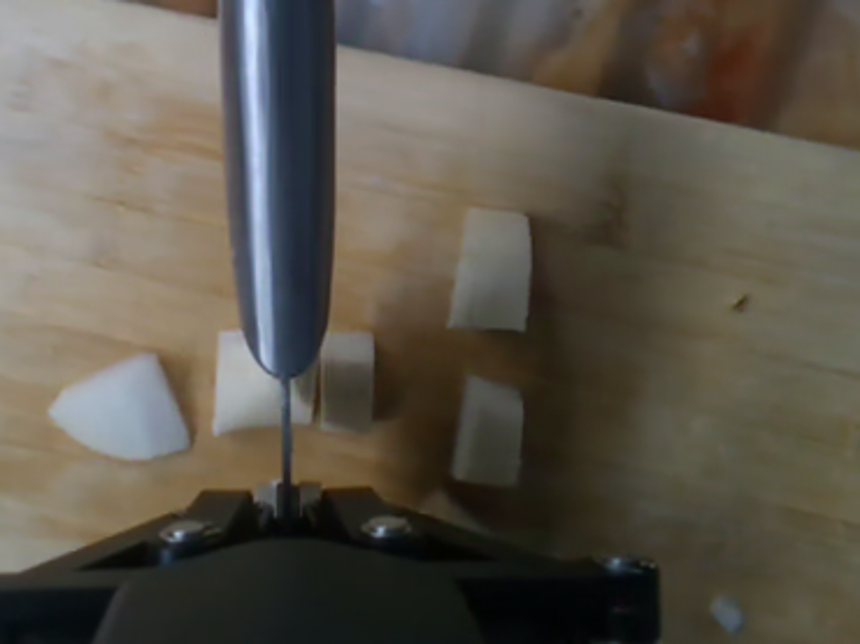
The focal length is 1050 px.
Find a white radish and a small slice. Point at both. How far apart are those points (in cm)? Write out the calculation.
White radish: pixel (489, 435), depth ~ 28.6 cm
Small slice: pixel (117, 410), depth ~ 31.3 cm
Gap in the image plane ~ 10.6 cm
Depth gap = 31.3 - 28.6 = 2.7 cm
Straight-line distance = sqrt(gap in the image plane**2 + depth gap**2) = sqrt(10.6**2 + 2.7**2) = 10.9 cm
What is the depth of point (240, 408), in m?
0.301
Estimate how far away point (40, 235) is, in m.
0.315
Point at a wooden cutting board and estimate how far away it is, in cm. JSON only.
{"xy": [772, 363], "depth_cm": 28.5}
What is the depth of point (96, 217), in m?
0.312
